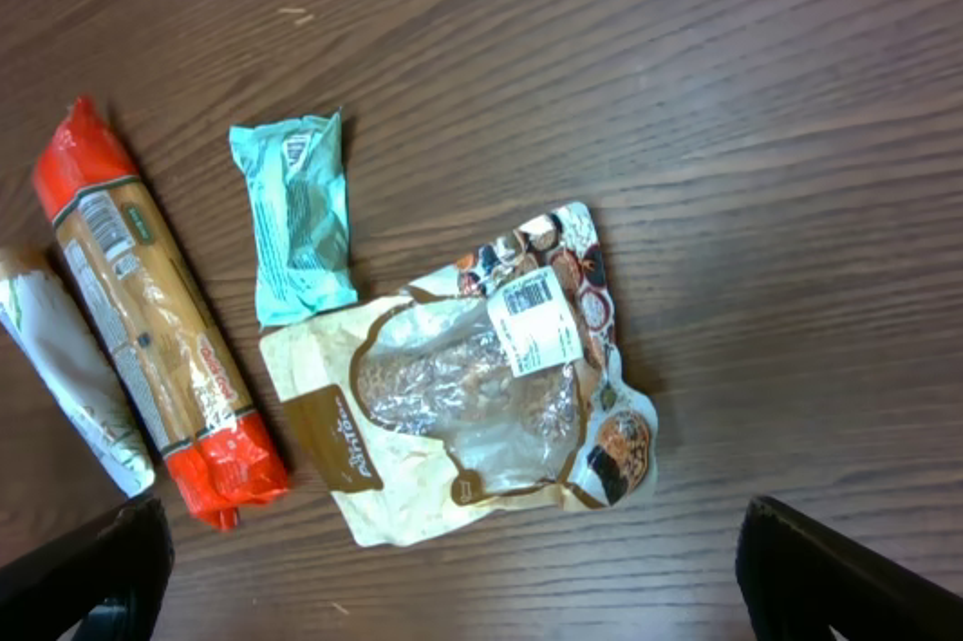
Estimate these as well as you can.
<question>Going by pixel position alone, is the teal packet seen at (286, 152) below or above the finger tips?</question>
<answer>In the shot, the teal packet seen at (286, 152) is above the finger tips.</answer>
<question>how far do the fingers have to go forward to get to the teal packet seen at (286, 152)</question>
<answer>It's 0.267m.</answer>
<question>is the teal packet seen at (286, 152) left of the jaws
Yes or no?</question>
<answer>yes</answer>
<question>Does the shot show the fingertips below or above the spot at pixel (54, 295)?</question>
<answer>In the shot, the fingertips are below the spot at pixel (54, 295).</answer>
